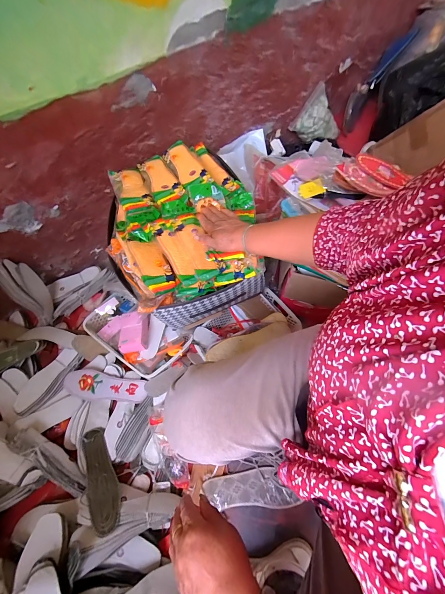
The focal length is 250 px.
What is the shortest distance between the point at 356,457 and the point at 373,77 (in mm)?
1723

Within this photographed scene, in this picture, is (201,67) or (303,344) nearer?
(303,344)

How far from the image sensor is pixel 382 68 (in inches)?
48.11

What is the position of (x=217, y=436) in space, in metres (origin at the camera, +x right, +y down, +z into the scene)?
(-0.005, 0.159, 0.285)

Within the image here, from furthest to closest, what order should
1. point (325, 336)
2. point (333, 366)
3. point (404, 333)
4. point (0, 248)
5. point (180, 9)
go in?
point (0, 248), point (180, 9), point (325, 336), point (333, 366), point (404, 333)

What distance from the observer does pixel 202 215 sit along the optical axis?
0.576 m

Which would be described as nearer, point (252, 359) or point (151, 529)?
point (252, 359)

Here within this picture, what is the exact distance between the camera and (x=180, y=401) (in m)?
0.302

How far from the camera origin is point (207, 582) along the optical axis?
0.794 feet

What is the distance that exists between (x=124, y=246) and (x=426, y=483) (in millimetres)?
594

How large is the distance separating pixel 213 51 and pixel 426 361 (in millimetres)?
1012

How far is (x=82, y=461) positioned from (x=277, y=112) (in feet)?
4.710

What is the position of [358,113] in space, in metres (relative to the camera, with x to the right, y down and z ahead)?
(0.729, -0.980, 1.339)

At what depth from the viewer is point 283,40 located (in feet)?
2.913

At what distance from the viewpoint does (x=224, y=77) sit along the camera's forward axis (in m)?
0.840

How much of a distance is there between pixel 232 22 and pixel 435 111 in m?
0.625

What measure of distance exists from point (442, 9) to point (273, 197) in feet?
4.174

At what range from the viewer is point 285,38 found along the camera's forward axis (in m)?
0.888

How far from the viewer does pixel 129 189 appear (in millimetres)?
616

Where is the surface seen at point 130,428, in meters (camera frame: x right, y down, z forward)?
(-0.239, 0.340, 0.650)

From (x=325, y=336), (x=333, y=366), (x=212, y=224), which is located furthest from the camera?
(x=212, y=224)

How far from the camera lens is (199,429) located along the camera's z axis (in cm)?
28.2

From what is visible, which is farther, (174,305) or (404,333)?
(174,305)
